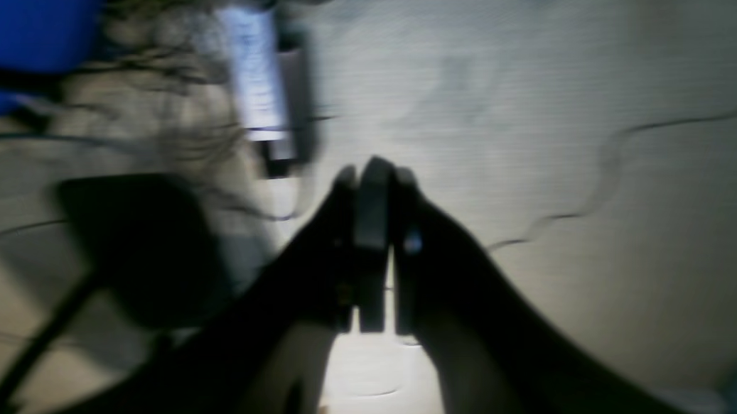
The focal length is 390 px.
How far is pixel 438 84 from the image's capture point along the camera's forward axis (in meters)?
0.245

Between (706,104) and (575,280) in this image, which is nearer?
(706,104)

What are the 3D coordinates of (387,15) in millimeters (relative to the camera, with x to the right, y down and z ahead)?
(11, -110, 226)

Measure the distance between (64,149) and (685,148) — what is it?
1.381 ft

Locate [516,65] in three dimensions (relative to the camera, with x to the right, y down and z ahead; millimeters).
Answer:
(91, -87, 239)

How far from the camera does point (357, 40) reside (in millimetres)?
233

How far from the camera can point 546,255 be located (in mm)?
305

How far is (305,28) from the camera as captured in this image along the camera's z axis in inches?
9.04

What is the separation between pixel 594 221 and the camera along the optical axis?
0.290 metres

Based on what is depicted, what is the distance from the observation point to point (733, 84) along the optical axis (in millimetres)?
241

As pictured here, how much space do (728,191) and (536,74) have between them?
181 millimetres

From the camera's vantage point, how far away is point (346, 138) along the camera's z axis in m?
0.263

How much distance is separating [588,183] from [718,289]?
0.578 feet

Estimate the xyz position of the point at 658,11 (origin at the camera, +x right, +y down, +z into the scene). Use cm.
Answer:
(16.8, -11.3, 22.2)

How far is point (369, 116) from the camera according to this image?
0.839 ft

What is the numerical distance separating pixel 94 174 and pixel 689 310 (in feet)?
1.626

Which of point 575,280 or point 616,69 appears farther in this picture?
point 575,280

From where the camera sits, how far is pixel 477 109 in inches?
9.94

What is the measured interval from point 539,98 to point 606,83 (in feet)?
0.136

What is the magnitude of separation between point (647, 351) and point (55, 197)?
0.519 m
